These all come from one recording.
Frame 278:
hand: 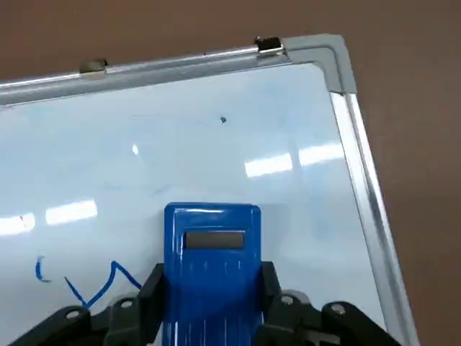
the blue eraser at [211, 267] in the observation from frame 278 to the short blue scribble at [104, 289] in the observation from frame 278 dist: 78 mm
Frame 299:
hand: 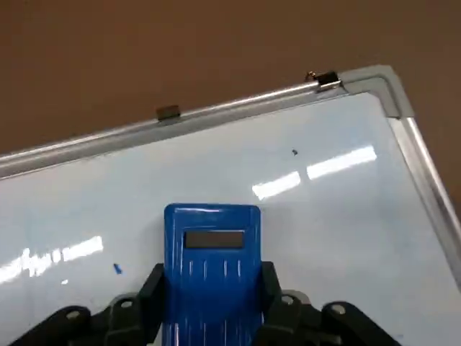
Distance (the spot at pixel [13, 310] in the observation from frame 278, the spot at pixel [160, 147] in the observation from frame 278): 130 mm
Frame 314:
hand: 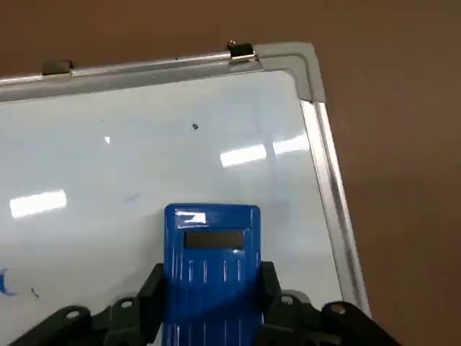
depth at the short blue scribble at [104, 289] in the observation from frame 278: 169 mm
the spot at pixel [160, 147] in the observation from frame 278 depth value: 183 mm
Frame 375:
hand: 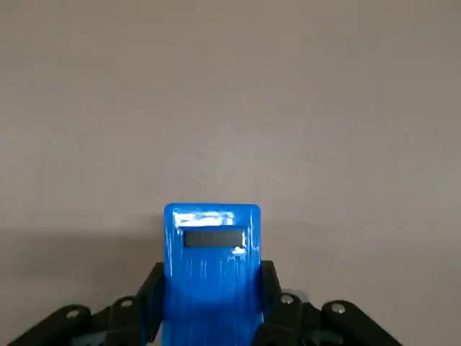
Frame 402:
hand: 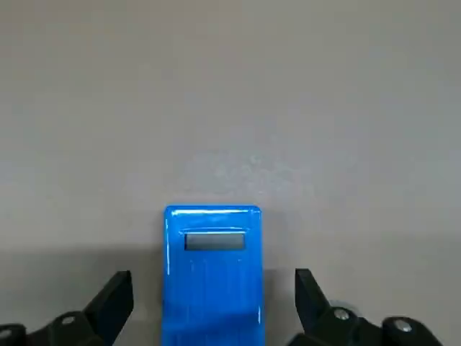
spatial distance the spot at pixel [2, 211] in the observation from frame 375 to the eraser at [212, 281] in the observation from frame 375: 187 mm
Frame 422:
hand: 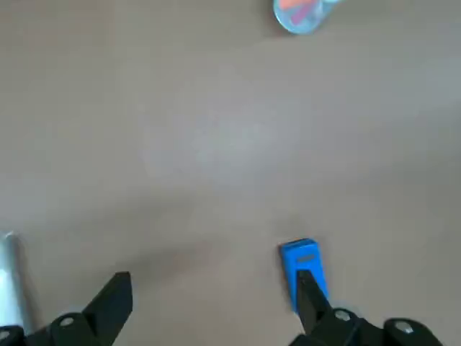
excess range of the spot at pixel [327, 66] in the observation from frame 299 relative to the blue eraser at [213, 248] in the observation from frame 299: 88 mm
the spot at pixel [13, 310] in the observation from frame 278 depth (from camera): 164 mm
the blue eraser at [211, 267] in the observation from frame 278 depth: 139 mm
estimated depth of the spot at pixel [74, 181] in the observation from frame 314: 173 mm
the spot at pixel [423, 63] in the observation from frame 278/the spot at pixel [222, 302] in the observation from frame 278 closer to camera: the spot at pixel [222, 302] in the observation from frame 278
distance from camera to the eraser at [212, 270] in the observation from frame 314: 138 mm
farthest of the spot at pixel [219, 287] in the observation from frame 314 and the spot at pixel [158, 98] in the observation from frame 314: the spot at pixel [158, 98] in the observation from frame 314
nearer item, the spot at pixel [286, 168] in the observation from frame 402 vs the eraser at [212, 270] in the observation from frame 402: the eraser at [212, 270] in the observation from frame 402
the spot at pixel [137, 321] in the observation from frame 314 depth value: 94 mm
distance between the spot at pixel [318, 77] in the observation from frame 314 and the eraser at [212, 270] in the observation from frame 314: 150 mm
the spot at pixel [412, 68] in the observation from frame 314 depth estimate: 228 mm
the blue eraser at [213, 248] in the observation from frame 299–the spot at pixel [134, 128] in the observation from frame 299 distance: 105 mm
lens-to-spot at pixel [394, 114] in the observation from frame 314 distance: 221 mm
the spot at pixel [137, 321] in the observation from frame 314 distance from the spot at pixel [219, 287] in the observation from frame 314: 51 mm
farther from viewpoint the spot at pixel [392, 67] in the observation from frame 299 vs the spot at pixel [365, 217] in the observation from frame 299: the spot at pixel [392, 67] in the observation from frame 299
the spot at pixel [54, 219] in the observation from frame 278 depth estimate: 173 mm
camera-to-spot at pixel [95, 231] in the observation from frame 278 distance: 174 mm
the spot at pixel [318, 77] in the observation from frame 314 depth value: 199 mm
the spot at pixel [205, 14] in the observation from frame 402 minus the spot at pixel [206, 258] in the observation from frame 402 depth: 53 mm
